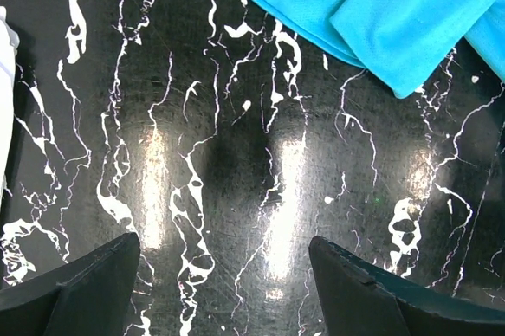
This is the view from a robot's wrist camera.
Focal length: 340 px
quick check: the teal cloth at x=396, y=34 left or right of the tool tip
Right.

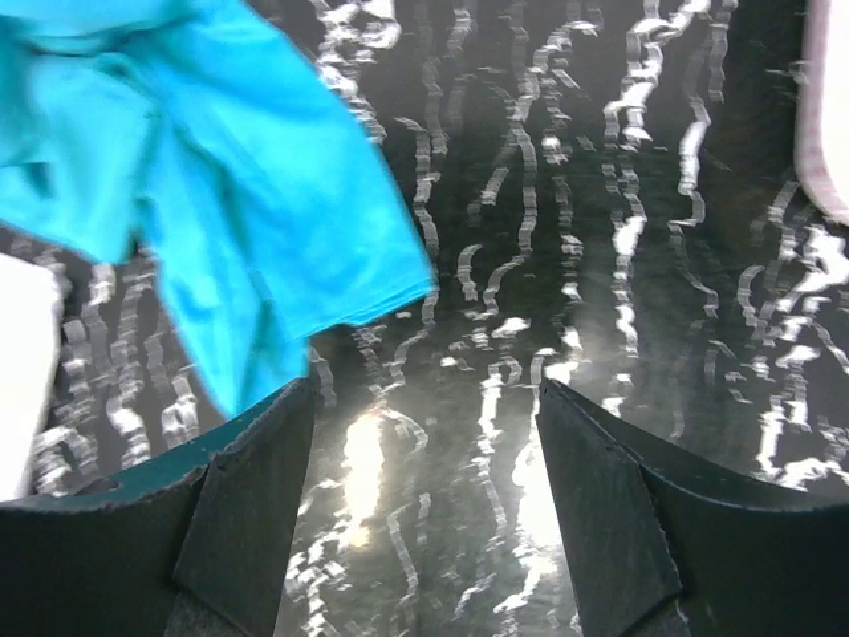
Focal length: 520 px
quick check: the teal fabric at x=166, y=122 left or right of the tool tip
Left.

